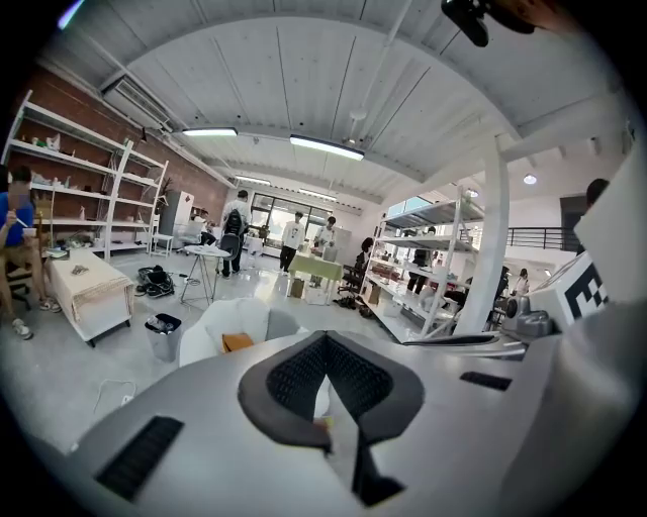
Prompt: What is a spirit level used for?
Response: Checking whether a surface is level

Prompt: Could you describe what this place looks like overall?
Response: It is a bright, open workshop or studio with a white ceiling, strip lights and a pale, shiny floor. White shelving units stand on both sides, one of them against a brick wall, and several people are standing or sitting around the room. A grey and black device fills the bottom of the view.

Prompt: Who's closer to the camera, the pillow at x=237, y=342 or the surface at x=432, y=161?
Response: The pillow at x=237, y=342

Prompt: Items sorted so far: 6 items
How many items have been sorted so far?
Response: 6 items

Prompt: Which is nearer to the camera, would you say: the surface at x=422, y=156 or the surface at x=352, y=261?
Response: The surface at x=422, y=156

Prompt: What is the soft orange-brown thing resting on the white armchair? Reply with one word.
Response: Cushion

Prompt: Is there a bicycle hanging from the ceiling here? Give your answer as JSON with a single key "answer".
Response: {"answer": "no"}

